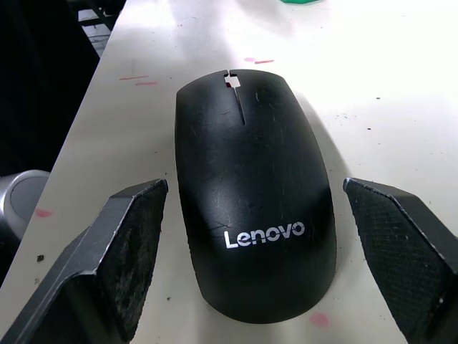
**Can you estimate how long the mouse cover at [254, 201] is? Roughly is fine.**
Roughly 11 centimetres at its longest.

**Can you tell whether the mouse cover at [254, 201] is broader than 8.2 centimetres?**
No

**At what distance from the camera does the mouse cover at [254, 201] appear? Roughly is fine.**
Maybe 9 centimetres.

